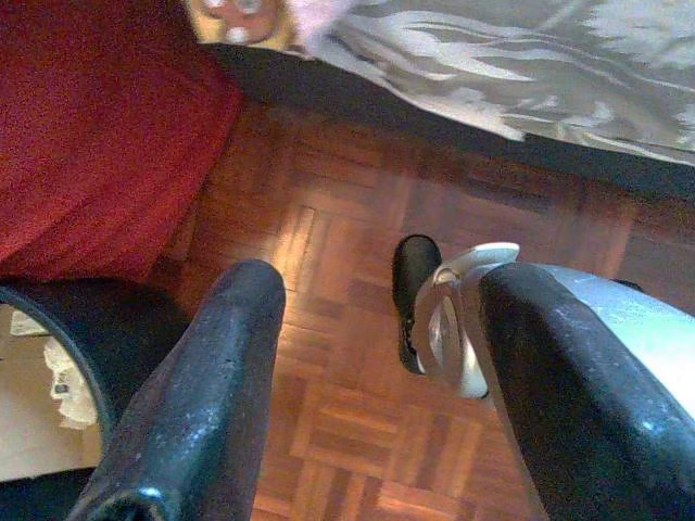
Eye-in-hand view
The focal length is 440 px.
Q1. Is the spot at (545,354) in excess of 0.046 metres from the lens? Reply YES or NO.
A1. YES

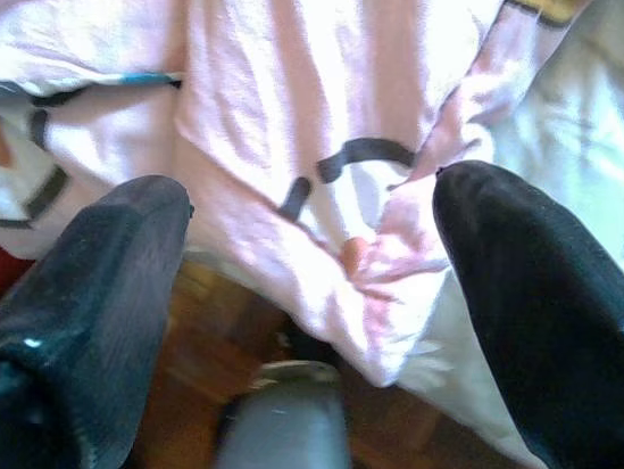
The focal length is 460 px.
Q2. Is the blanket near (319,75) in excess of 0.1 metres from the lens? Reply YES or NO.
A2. YES

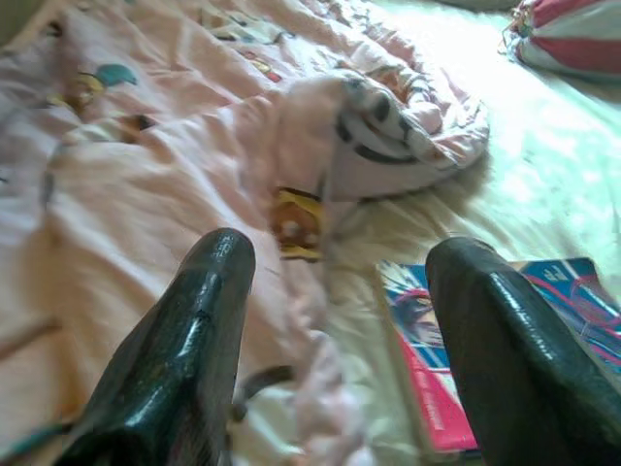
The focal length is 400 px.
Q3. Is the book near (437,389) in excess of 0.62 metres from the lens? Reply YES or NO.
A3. NO

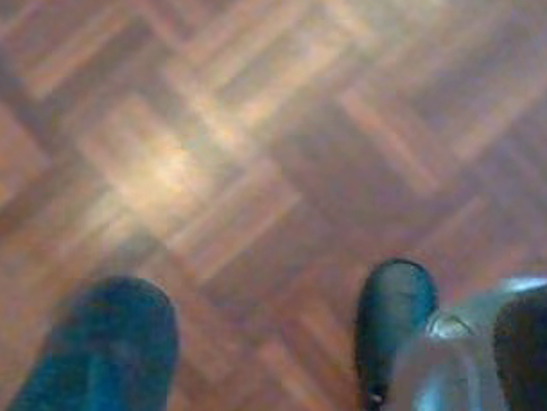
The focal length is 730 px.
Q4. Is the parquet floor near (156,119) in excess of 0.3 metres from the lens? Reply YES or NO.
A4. YES

